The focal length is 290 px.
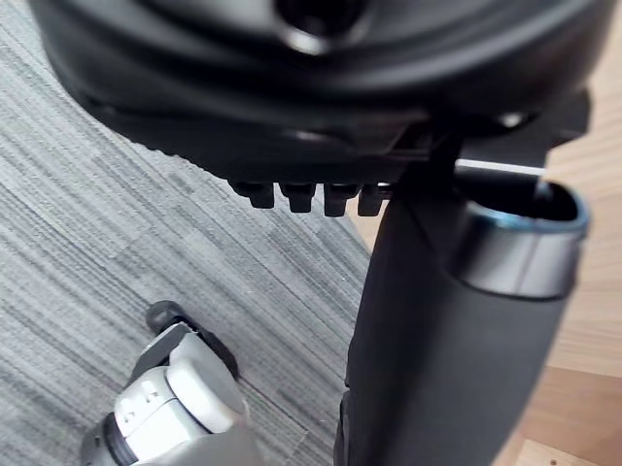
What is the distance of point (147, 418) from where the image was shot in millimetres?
194

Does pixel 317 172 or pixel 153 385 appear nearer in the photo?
pixel 317 172

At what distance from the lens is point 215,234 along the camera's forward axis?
0.561 metres

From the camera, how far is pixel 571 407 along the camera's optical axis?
47.0 cm

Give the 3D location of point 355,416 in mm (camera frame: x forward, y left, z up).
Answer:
(69, -7, -40)

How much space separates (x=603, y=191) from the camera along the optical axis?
273 mm

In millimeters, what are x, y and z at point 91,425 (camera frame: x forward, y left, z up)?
(452, 365, -281)

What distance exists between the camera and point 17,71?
1.527 feet

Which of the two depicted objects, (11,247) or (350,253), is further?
(350,253)

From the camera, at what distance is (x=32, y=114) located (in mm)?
469

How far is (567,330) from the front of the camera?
0.383m

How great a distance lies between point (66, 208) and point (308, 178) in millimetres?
585

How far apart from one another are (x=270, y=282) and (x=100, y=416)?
0.343 meters

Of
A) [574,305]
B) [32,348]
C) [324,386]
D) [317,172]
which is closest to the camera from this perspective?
[317,172]

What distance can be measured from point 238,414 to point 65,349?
1.355ft

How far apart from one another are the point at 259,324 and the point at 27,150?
1.577 ft

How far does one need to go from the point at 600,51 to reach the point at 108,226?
612 millimetres

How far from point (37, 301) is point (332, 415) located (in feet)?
1.826

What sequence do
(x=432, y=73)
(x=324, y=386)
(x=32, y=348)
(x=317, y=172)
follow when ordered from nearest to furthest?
(x=432, y=73) → (x=317, y=172) → (x=32, y=348) → (x=324, y=386)

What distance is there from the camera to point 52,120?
0.479m

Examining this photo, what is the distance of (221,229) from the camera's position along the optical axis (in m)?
0.566

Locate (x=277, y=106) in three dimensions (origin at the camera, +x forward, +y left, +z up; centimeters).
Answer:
(4.1, 0.7, 2.0)
